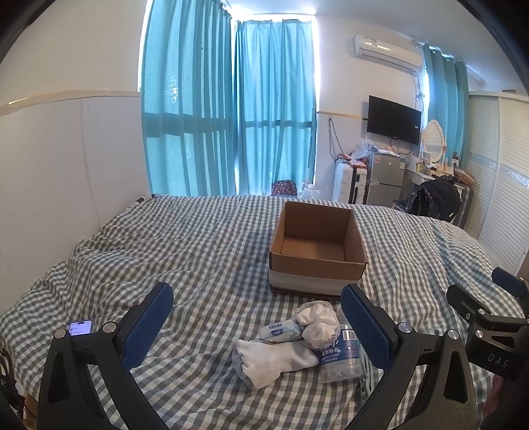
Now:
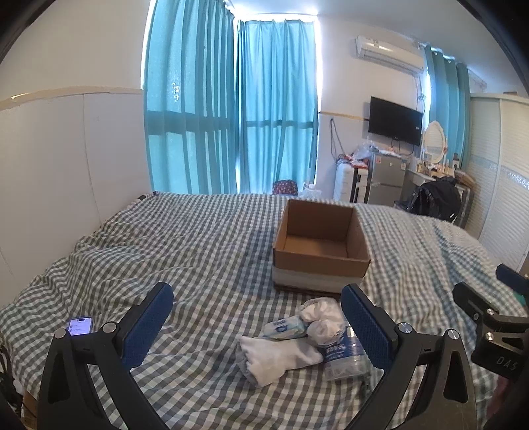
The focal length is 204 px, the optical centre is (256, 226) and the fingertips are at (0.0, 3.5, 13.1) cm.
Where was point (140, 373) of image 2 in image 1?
[140, 375]
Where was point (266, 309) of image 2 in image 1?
[263, 312]
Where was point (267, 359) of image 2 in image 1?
[262, 362]
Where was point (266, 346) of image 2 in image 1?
[262, 349]
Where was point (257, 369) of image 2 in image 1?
[253, 372]
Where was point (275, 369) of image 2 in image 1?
[270, 372]
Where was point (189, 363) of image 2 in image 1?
[187, 366]
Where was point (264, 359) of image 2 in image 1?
[259, 362]
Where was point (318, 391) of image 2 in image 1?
[314, 393]
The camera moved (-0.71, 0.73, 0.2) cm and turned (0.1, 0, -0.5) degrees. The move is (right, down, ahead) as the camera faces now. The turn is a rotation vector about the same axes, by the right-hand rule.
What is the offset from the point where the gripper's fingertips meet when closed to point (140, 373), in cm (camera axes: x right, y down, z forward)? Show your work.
In image 1: (140, 375)
Lens distortion: too large to triangulate
Estimated depth ≈ 20.3 cm
Right of the camera ≈ -16.8 cm
Down from the camera ≈ 21.4 cm
Offset = (right, down, depth) − fingertips = (-16.8, 21.4, 20.3) − (0.0, 3.5, 13.1) = (-16.8, 17.9, 7.2) cm
Between the fingers? no
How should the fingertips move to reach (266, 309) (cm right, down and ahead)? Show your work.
In image 1: (263, 312)
Lens distortion: small
Without the rotation = (263, 312) rotated by (-0.1, 0, 0.5) degrees = (262, 312)
Parallax in x = 262 − 266 = -4 px, too small to triangulate
Estimated depth ≈ 36.8 cm
Right of the camera ≈ 2.0 cm
Down from the camera ≈ 16.0 cm
Offset = (right, down, depth) − fingertips = (2.0, 16.0, 36.8) − (0.0, 3.5, 13.1) = (2.0, 12.5, 23.7) cm
Between the fingers? no
